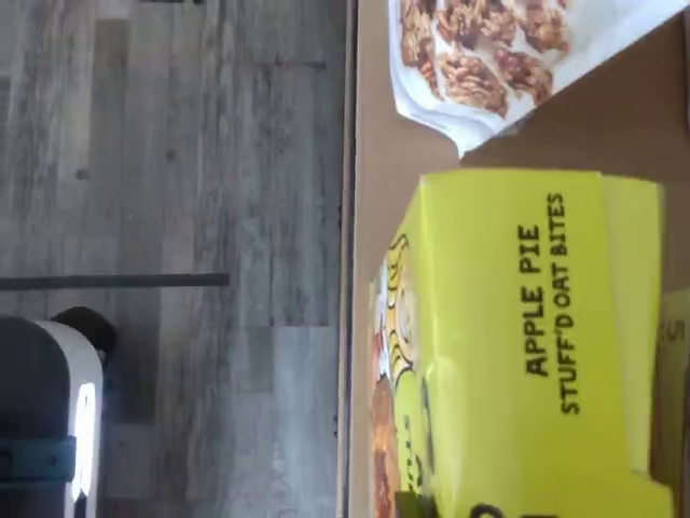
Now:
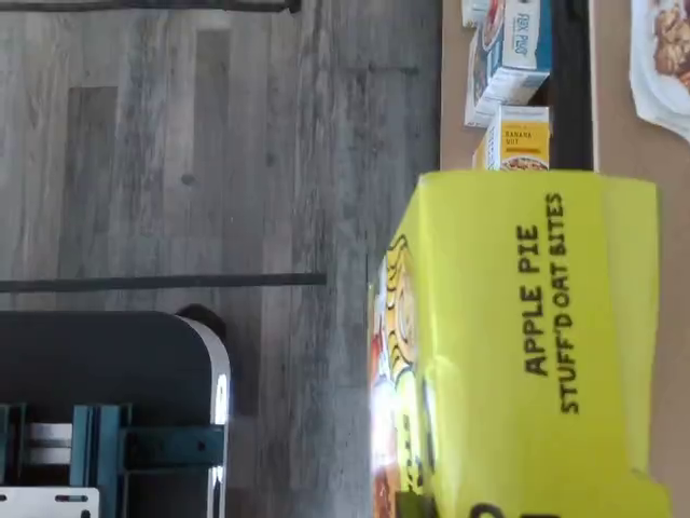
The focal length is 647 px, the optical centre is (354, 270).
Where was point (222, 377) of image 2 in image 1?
[88, 386]
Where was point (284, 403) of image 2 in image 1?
[182, 408]
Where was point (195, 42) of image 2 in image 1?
[93, 32]
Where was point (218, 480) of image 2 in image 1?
[83, 494]
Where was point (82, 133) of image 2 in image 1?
out of view
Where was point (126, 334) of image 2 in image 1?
out of view
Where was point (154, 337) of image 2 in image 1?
[8, 344]
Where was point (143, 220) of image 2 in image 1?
[35, 218]
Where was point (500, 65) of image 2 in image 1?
hidden
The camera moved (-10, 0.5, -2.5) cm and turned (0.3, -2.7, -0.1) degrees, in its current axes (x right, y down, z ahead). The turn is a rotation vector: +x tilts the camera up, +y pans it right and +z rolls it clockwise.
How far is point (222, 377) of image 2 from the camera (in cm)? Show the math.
Match in image 1: (88, 386)
Lens distortion: small
Corrected for the turn = (88, 386) rotated by (-0.3, 2.7, 0.1) degrees = (123, 387)
Parallax in x = 123 - 222 = -99 px
Pixels from centre = 123 - 354 = -231 px
Depth = (focal length * move right - pixels from centre * move ahead) / parallax = (647 * (-10) - (-231) * (-2.5)) / (-99) = (-6470 - 577.5) / (-99) = -7047.5 / (-99) = 71.2 cm
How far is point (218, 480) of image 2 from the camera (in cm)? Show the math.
Match in image 1: (83, 494)
Lens distortion: small
Corrected for the turn = (83, 494) rotated by (-0.3, 2.7, 0.1) degrees = (117, 493)
Parallax in x = 117 - 218 = -101 px
Pixels from centre = 117 - 354 = -237 px
Depth = (focal length * move right - pixels from centre * move ahead) / parallax = (647 * (-10) - (-237) * (-2.5)) / (-101) = (-6470 - 592.5) / (-101) = -7062.5 / (-101) = 69.9 cm
